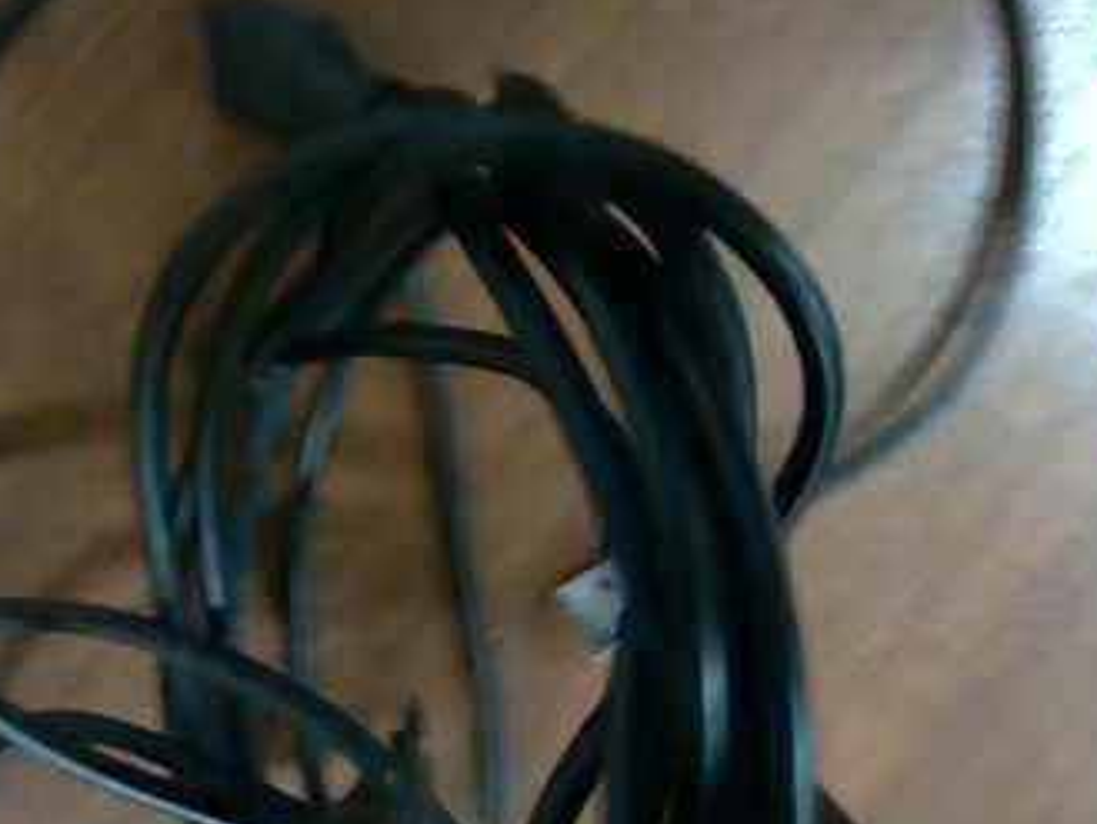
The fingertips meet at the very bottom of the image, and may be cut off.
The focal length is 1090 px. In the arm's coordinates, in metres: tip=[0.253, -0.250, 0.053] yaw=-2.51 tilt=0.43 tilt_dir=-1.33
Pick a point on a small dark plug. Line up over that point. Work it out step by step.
Small dark plug: at (261, 58)
Spot straight below the gripper: (595, 794)
Offset right in the picture: about -0.037 m
Offset up in the picture: about 0.079 m
Picture right, in the arm's axes = (cos(yaw), sin(yaw)) = (cos(-2.51), sin(-2.51)) = (-0.807, -0.590)
Picture up, in the arm's axes = (-sin(yaw), cos(yaw)) = (0.590, -0.807)
Move = offset right * picture right + offset up * picture up = -0.037 * (-0.807, -0.590) + 0.079 * (0.590, -0.807) = (0.076, -0.042) m
New position = tip + move = (0.253, -0.250) + (0.076, -0.042) = (0.329, -0.292) m
Length of the move = sqrt(0.076^2 + (-0.042)^2) = 0.087 m
Lined up to begin with (within 0.02 m)? 0.087 >= 0.02, so no
